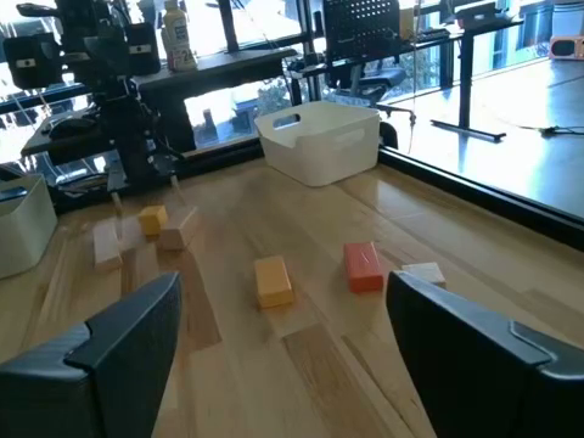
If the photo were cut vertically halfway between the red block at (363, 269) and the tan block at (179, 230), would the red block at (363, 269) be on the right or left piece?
right

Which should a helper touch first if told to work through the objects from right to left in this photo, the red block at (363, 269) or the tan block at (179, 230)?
the red block

